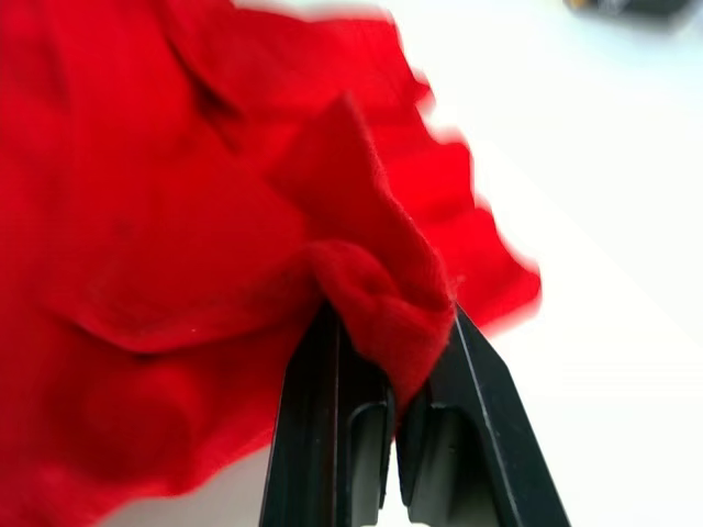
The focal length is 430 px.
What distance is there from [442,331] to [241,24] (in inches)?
7.55

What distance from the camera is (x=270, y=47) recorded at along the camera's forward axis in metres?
0.196

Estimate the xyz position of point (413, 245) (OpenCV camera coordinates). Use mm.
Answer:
(10, -2, 68)

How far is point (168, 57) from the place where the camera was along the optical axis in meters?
0.178

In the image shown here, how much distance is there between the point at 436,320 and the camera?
0.062m

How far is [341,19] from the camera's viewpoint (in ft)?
0.734

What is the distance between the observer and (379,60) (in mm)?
222

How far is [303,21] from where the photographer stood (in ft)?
0.693

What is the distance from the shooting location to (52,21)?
16.4cm

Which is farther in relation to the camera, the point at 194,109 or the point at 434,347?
the point at 194,109

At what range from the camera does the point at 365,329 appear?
6.2cm

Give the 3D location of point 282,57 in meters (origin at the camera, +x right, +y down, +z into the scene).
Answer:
(-0.032, -0.093, 0.196)

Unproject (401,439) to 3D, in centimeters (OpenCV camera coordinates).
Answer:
(0.7, 2.7, 6.5)

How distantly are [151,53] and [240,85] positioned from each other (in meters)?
0.038

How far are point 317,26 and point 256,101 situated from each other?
6.6 cm

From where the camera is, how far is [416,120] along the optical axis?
0.216m

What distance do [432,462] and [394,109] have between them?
0.181 metres

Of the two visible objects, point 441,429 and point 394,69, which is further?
point 394,69

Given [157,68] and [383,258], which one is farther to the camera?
[157,68]

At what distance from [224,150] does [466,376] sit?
5.34 inches
